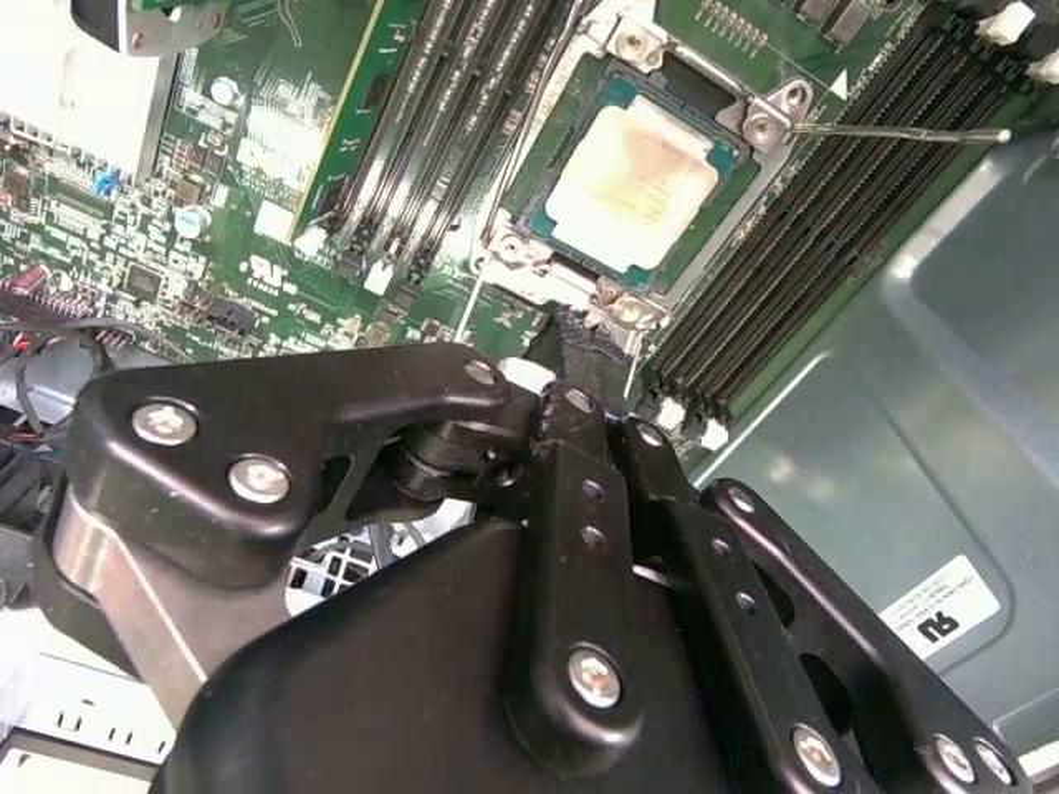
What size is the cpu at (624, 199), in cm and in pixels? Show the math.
Real span ≈ 4.8 cm
Edges: (588, 256), (676, 120)
Span in the image = √((676 − 588)² + (256 − 120)²) = 162 px
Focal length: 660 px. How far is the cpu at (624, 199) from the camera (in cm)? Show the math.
Depth = focal length × real span / span in the image = 660 × 4.8 / 162 = 19.6 cm
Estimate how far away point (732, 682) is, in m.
0.072
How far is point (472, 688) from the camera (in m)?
0.062
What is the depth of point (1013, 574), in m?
0.146
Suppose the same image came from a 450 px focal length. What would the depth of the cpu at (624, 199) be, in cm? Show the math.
Depth = focal length × real span / span in the image = 450 × 4.8 / 162 = 13.3 cm
